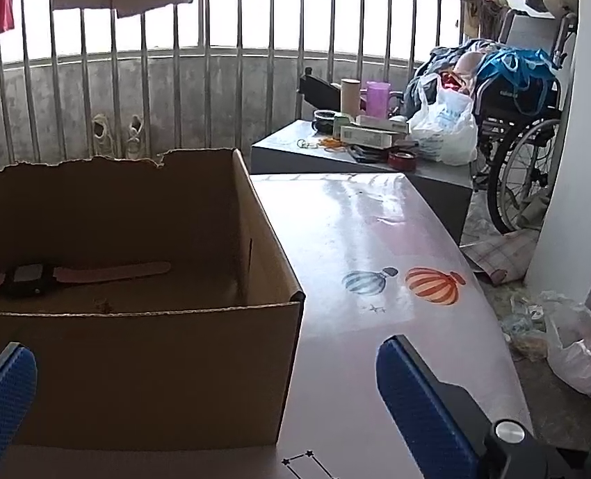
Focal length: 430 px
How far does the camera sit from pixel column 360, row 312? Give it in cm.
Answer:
36.6
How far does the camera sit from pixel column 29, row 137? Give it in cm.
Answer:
180.6
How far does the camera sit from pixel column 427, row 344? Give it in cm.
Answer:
33.2
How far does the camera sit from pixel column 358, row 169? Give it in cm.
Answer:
96.8
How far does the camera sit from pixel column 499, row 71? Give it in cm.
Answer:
126.2
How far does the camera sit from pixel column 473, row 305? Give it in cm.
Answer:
38.6
